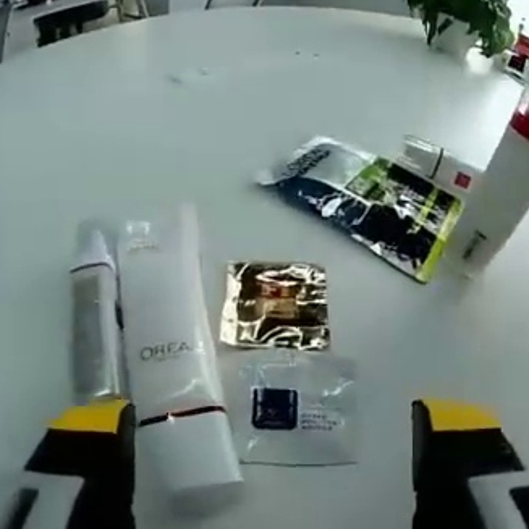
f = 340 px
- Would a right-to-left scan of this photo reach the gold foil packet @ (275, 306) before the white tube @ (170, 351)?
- yes
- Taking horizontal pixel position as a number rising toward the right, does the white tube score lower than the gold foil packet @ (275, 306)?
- yes
